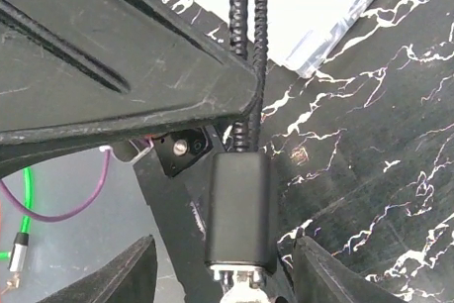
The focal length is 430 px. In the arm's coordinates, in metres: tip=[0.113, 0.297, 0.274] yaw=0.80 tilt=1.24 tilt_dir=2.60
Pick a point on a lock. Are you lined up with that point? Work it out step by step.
Lock: pixel (239, 206)
Where the gripper would land if it went straight down: (386, 285)
Error right in the image ≈ 0.031 m (as if seen from straight overhead; perspective puts the point's pixel left of the landing spot)
Error up in the image ≈ 0.001 m
Image right, in the arm's axes = (cos(yaw), sin(yaw)) = (cos(0.80), sin(0.80)) = (0.697, 0.717)
Image up, in the arm's axes = (-sin(yaw), cos(yaw)) = (-0.717, 0.697)
Move = error right × image right + error up × image up = 0.031 × (0.697, 0.717) + 0.001 × (-0.717, 0.697) = (0.021, 0.023) m
Goal = tip + move = (0.113, 0.297) + (0.021, 0.023) = (0.134, 0.320) m
Length of the move = √(0.021² + 0.023²) = 0.031 m
Lined up (within 0.02 m)? 0.031 ≥ 0.02, so no
